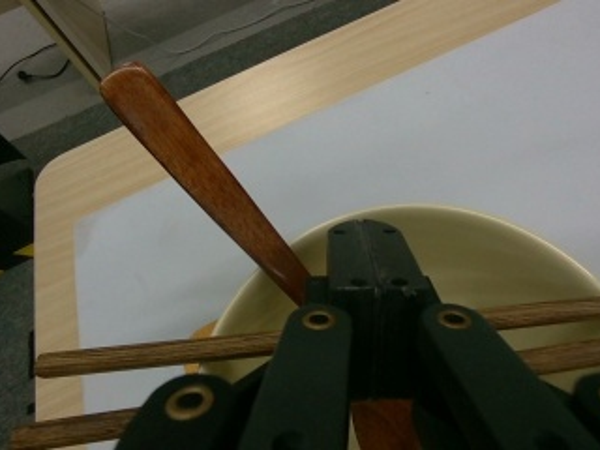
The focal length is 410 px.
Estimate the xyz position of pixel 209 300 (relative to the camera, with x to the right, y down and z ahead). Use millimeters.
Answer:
(-46, 39, 210)

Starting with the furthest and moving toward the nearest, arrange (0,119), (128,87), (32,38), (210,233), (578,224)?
(32,38) > (0,119) > (210,233) > (578,224) > (128,87)

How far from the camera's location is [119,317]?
21.9 cm

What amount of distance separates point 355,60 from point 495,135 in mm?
129

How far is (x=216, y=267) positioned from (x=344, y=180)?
8.3cm

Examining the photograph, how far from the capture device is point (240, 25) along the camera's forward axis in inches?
59.66

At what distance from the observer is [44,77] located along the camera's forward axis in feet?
5.37

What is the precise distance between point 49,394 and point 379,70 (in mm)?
286

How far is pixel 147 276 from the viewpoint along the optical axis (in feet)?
0.74

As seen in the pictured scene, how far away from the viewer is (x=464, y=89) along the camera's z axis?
237mm

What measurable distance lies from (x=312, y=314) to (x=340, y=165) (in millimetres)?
168

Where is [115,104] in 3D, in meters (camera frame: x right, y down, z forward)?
(-0.055, -0.036, 0.124)

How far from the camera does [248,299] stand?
0.423ft

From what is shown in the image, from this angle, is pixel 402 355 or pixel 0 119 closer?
pixel 402 355

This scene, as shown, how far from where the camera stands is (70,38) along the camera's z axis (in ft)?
4.40

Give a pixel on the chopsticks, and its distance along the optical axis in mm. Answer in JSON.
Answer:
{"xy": [587, 308], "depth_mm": 80}

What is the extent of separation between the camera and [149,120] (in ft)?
0.41

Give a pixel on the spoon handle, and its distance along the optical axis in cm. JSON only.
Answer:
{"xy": [203, 177], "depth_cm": 12.7}

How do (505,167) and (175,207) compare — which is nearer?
(505,167)
